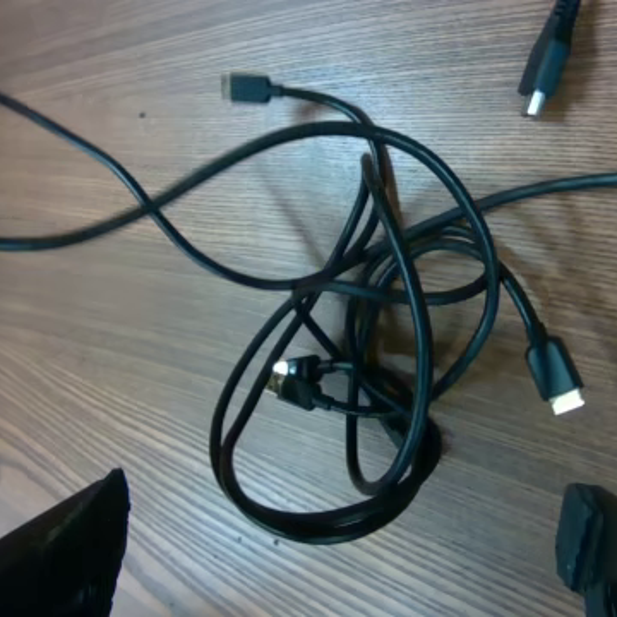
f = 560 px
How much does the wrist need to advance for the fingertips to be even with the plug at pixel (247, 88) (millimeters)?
288 mm.
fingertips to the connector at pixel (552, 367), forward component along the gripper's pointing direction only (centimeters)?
Roughly 12.8 cm ahead of the tips.
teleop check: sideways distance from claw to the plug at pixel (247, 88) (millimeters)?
My estimate is 65 mm left.
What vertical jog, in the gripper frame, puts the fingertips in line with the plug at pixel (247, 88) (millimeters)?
The gripper's vertical error to the plug at pixel (247, 88), expressed in its own frame, is 52 mm up.
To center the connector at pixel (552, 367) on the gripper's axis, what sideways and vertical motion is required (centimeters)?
Move the gripper 8.3 cm right and 4.7 cm down.
